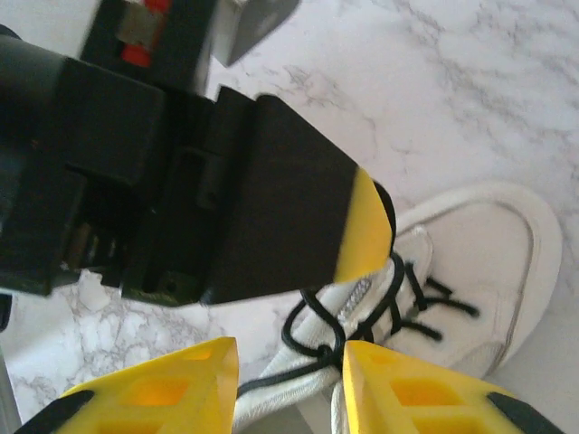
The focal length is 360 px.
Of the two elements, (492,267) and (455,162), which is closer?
(492,267)

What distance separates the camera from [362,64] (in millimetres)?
320

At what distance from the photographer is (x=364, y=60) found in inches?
12.69

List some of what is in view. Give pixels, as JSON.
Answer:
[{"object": "small lace knot", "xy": [327, 348]}]

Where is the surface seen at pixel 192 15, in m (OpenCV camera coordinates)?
(-0.020, -0.041, 0.071)

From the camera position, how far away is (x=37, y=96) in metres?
0.060

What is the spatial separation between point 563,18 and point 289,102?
22.0 cm

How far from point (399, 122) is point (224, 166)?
0.215 meters

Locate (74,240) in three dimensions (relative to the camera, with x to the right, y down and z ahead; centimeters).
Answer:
(-3.8, 0.4, 6.3)

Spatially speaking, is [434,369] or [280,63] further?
[280,63]

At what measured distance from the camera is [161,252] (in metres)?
0.092

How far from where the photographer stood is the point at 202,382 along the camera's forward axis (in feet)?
0.224

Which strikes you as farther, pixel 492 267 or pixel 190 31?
pixel 492 267

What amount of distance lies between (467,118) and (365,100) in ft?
0.271

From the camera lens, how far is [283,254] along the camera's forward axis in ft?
0.313

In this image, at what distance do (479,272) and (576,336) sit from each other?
7.1cm

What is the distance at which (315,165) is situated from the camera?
10.0 cm

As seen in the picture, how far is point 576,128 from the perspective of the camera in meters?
0.226
